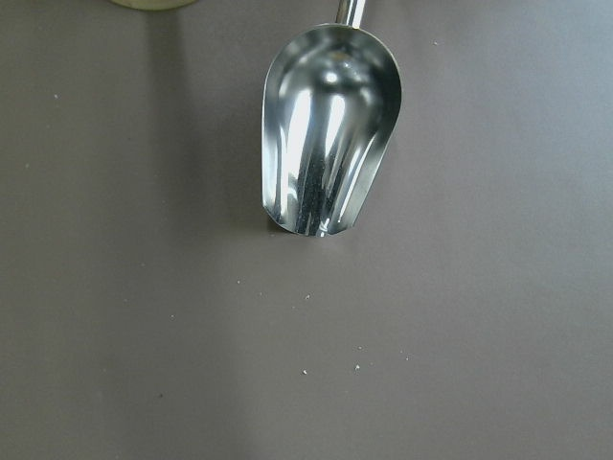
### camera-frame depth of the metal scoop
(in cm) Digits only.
32.3

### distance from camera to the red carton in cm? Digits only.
can't see any red carton

